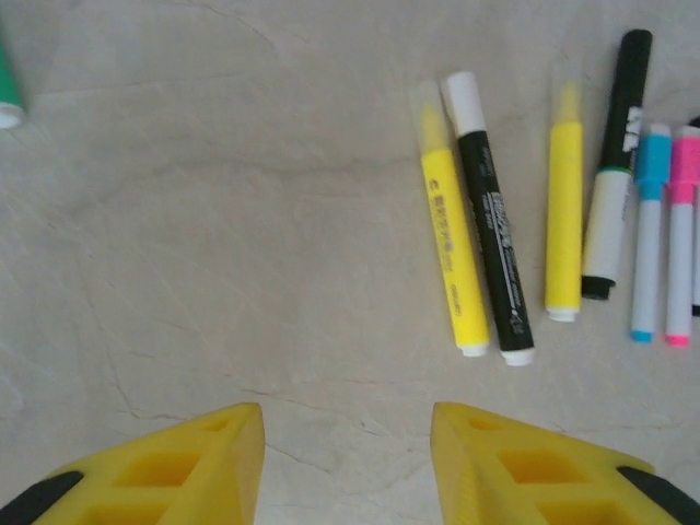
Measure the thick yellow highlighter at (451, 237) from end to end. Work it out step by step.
True span ≈ 14.1 cm
Endpoints: (422, 83), (475, 356)
Span in pixels = √((475 - 422)² + (356 - 83)²) = 278 px
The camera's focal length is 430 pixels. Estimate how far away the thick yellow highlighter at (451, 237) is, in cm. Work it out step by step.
Distance from the camera = focal length × true span / span in pixels = 430 × 14.1 / 278 = 21.8 cm
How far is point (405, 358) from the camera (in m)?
0.205
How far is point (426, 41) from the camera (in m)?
0.227
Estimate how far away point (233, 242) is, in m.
0.204
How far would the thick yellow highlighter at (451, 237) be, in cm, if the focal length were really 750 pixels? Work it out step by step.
Distance from the camera = focal length × true span / span in pixels = 750 × 14.1 / 278 = 38.0 cm
